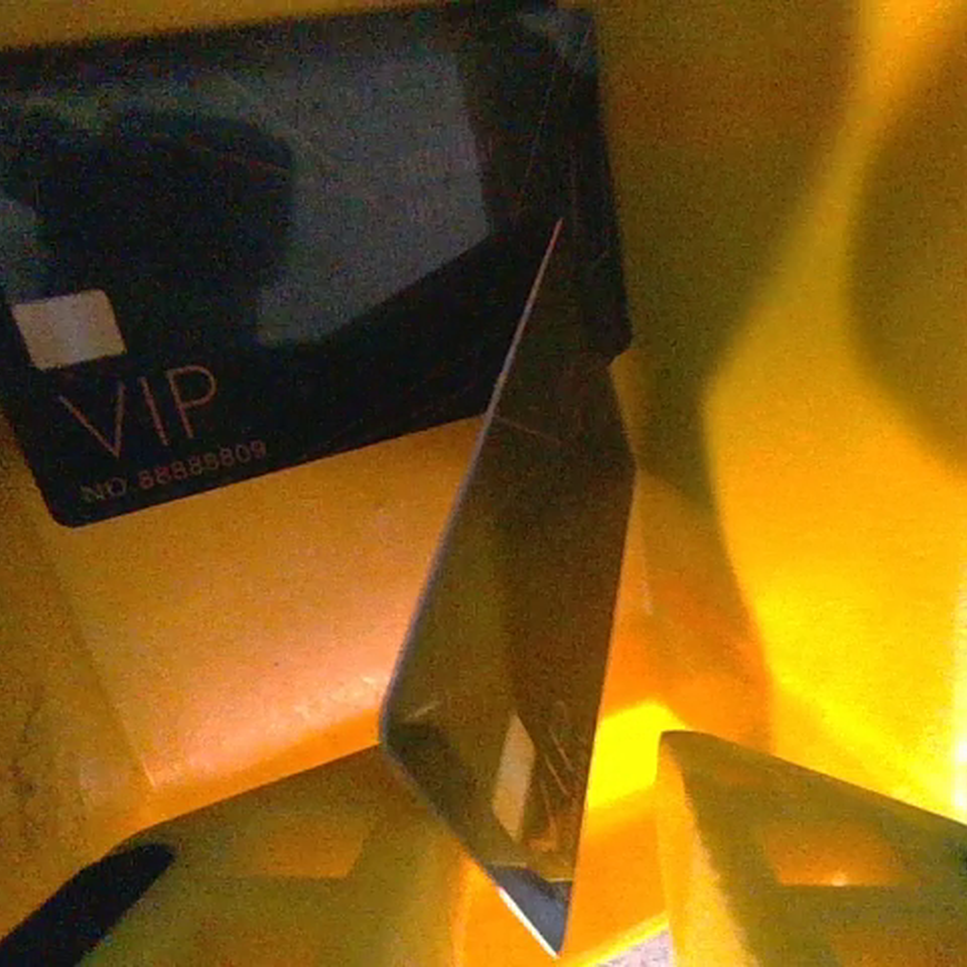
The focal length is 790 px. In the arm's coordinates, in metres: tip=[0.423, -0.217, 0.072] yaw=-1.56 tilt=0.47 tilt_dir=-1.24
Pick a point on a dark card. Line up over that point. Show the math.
Dark card: at (526, 663)
Spot straight below the gripper: (566, 770)
Gap right in the image: about -0.003 m
Gap up in the image: about 0.013 m
Image right, in the arm's axes = (cos(yaw), sin(yaw)) = (cos(-1.56), sin(-1.56)) = (0.011, -1.000)
Image up, in the arm's axes = (-sin(yaw), cos(yaw)) = (1.000, 0.011)
Move = gap right * image right + gap up * image up = -0.003 * (0.011, -1.000) + 0.013 * (1.000, 0.011) = (0.013, 0.003) m
New position = tip + move = (0.423, -0.217) + (0.013, 0.003) = (0.436, -0.214) m
Distance to move = sqrt(0.013^2 + 0.003^2) = 0.013 m
Lined up before the move (within 0.02 m)? 0.013 < 0.02, so yes
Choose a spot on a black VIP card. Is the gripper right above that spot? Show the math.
Black VIP card: at (212, 303)
Spot straight below the gripper: (566, 770)
Gap right in the image: about -0.030 m
Gap up in the image: about 0.051 m
Image right, in the arm's axes = (cos(yaw), sin(yaw)) = (cos(-1.56), sin(-1.56)) = (0.011, -1.000)
Image up, in the arm's axes = (-sin(yaw), cos(yaw)) = (1.000, 0.011)
Move = gap right * image right + gap up * image up = -0.030 * (0.011, -1.000) + 0.051 * (1.000, 0.011) = (0.051, 0.031) m
New position = tip + move = (0.423, -0.217) + (0.051, 0.031) = (0.474, -0.186) m
Distance to move = sqrt(0.051^2 + 0.031^2) = 0.060 m
Lined up (within 0.02 m)? 0.060 >= 0.02, so no
